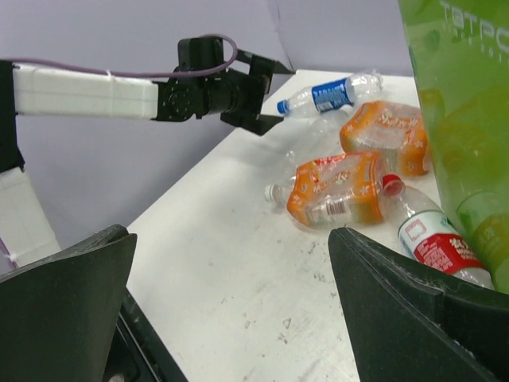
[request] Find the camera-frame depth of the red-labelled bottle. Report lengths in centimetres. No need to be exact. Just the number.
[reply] 38
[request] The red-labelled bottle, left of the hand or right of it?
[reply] right
